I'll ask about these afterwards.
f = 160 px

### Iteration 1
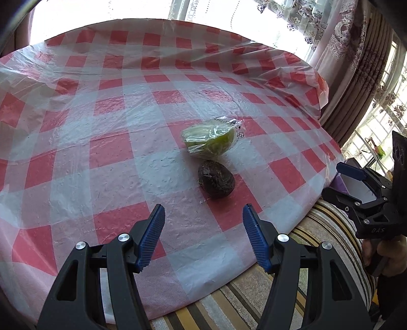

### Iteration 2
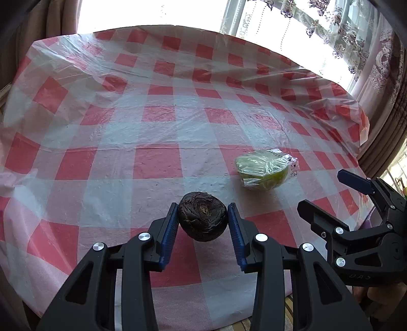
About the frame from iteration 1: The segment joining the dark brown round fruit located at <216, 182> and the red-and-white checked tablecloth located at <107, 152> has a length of 13 cm.
